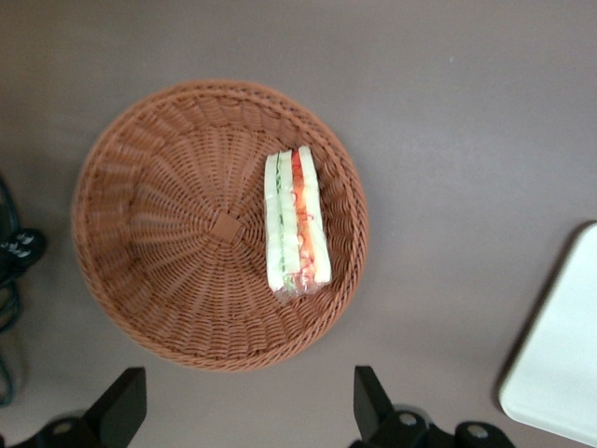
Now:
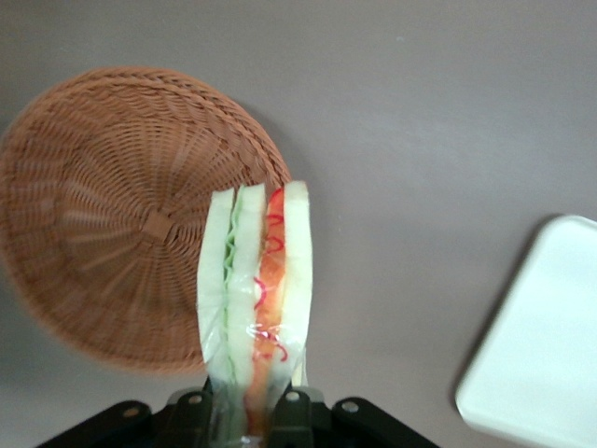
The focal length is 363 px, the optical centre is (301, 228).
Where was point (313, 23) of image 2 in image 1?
[374, 46]
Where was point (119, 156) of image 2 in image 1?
[194, 161]
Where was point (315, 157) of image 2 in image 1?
[372, 165]
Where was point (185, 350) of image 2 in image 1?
[248, 348]
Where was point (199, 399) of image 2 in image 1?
on the gripper
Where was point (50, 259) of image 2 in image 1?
[121, 258]
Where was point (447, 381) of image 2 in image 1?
[491, 380]
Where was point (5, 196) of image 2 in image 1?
[89, 198]
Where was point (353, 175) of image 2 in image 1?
[406, 182]
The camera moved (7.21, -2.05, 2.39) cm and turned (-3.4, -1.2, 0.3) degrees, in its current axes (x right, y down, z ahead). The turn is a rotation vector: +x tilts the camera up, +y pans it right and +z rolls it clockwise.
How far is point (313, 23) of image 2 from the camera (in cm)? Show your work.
In image 1: (374, 46)
Lens distortion: small
With the camera's turn undone = (374, 46) rotated by (3.4, 1.2, -0.3) degrees = (383, 17)
Disparity in x = 383 - 313 = 70 px
Pixels from centre = 383 - 301 = 82 px
Depth = (focal length * move right - pixels from centre * move ahead) / disparity = (363 * 7.21 - 82 * 2.39) / 70 = (2617.23 - 195.98) / 70 = 2421.25 / 70 = 34.6 cm
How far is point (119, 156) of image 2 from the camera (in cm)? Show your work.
In image 1: (194, 161)
Lens distortion: small
With the camera's turn undone = (194, 161) rotated by (3.4, 1.2, -0.3) degrees = (201, 139)
Disparity in x = 201 - 119 = 82 px
Pixels from centre = 201 - 301 = -100 px
Depth = (focal length * move right - pixels from centre * move ahead) / disparity = (363 * 7.21 - (-100) * 2.39) / 82 = (2617.23 - (-239)) / 82 = 2856.23 / 82 = 34.8 cm
